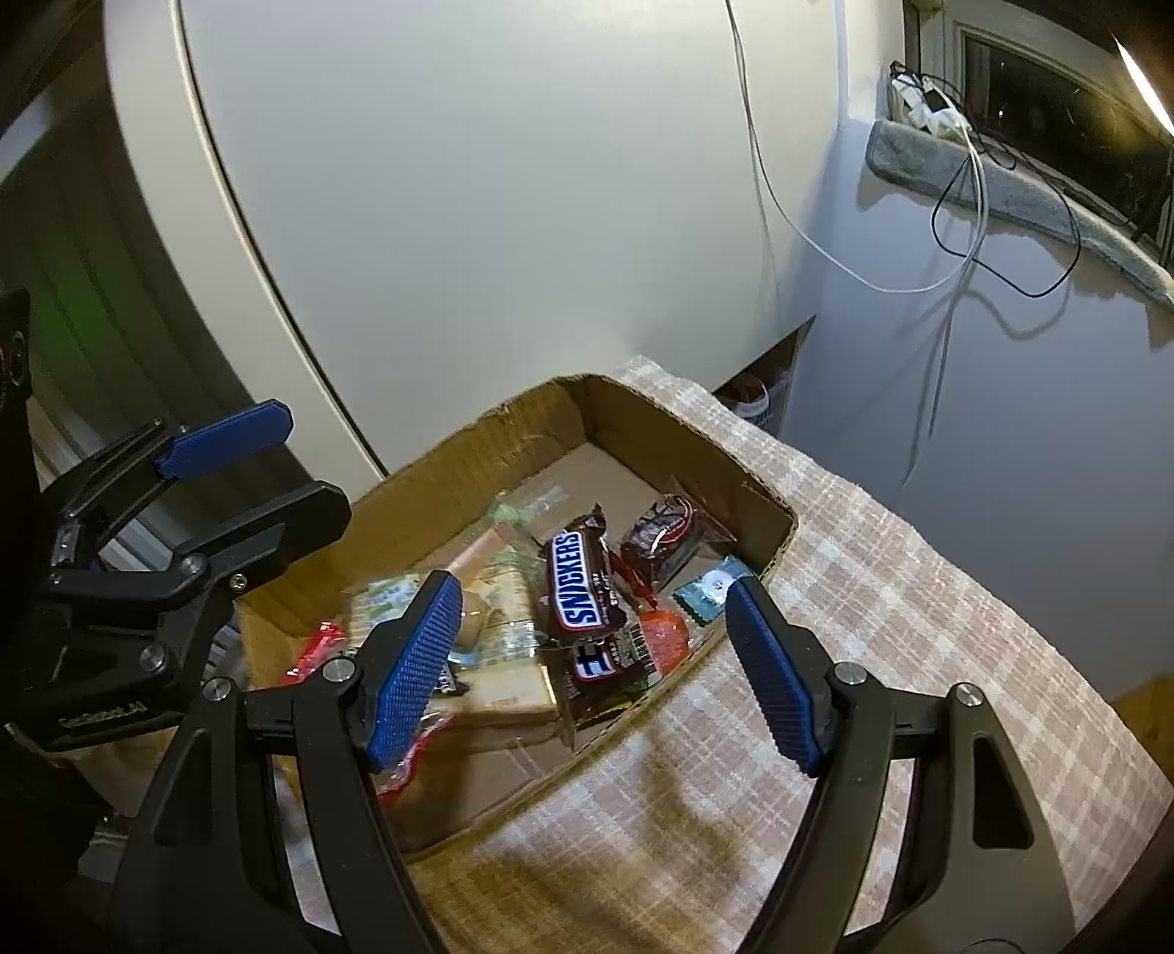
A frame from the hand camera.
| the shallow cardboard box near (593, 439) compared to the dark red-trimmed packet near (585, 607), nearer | the dark red-trimmed packet |
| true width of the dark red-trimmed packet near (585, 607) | 28 mm |
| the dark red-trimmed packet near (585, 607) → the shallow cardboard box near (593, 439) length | 147 mm |
